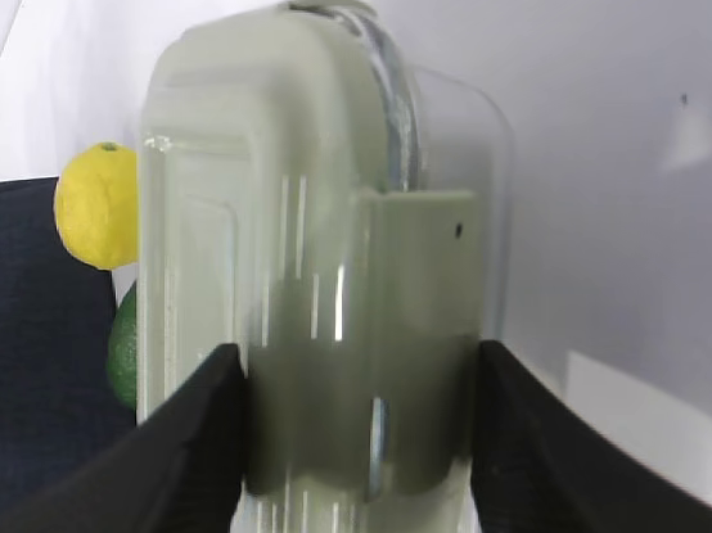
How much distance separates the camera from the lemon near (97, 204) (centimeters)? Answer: 30.8 centimetres.
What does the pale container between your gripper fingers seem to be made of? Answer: Smooth, shiny plastic
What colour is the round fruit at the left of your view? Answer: The round fruit is yellow.
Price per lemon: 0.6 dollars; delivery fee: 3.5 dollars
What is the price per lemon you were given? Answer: The price per lemon is 0.6 dollars.
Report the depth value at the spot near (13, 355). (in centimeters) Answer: 36.6 centimetres.
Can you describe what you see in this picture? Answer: Your two dark gripper fingers are at a pale green plastic container on a light surface, with a yellow fruit and a dark green object partly hidden behind it and a dark area at the left.
